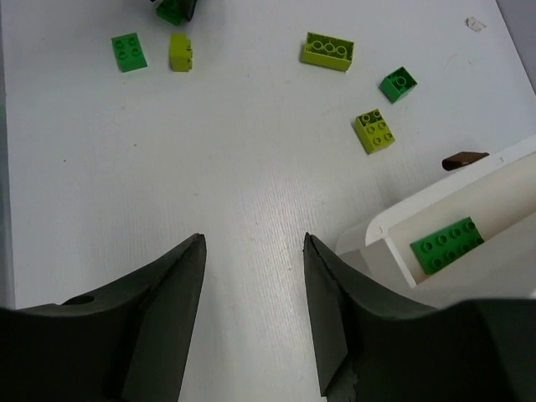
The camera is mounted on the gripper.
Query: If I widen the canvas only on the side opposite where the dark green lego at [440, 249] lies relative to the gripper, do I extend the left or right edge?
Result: left
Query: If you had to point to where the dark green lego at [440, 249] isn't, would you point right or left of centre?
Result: left
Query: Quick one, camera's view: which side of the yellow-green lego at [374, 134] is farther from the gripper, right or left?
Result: right
